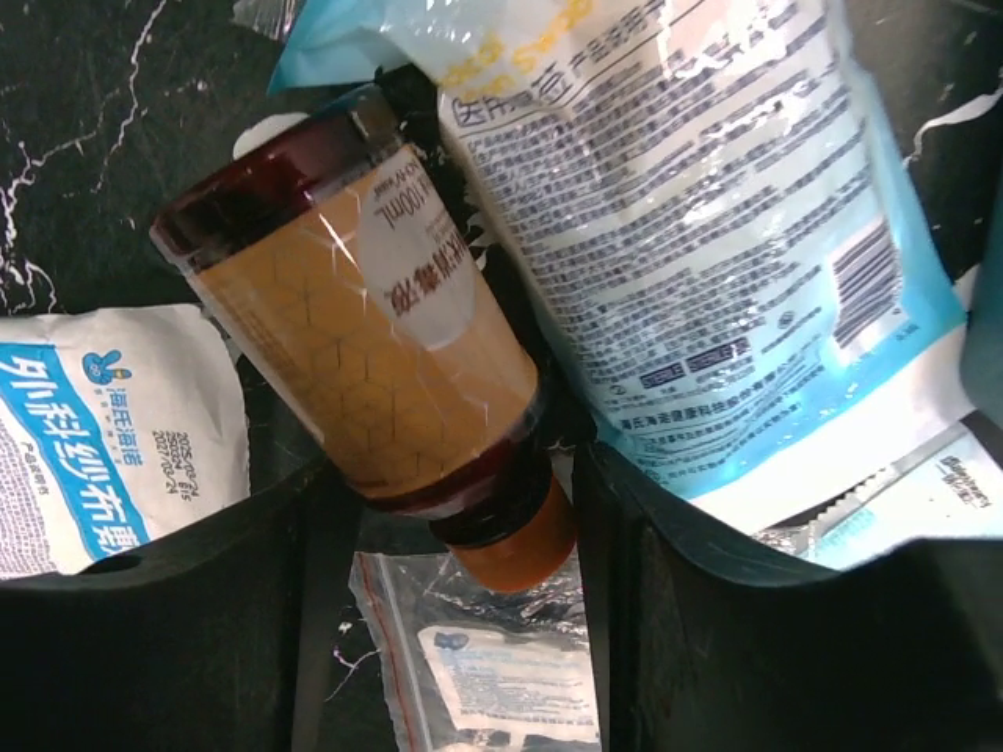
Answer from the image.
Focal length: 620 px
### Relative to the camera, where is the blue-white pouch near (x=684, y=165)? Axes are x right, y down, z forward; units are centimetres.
(3.1, -3.7, 10.4)

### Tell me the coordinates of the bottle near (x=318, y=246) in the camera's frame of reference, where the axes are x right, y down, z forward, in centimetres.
(-2.7, -2.0, 8.9)

